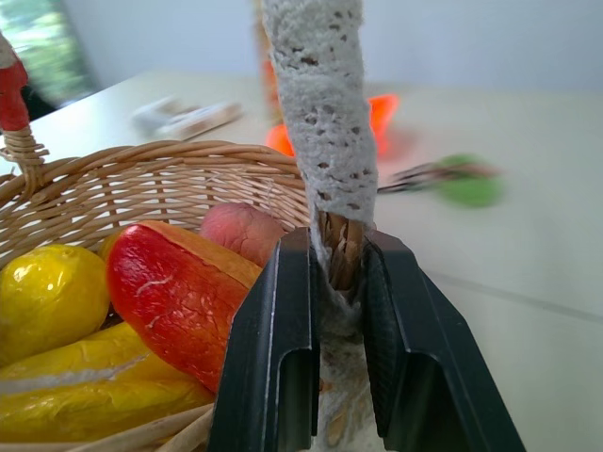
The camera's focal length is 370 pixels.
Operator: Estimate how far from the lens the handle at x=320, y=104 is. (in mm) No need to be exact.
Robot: About 69 mm from the camera.
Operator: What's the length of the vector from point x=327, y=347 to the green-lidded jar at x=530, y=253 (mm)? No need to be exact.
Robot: I don't see a green-lidded jar.
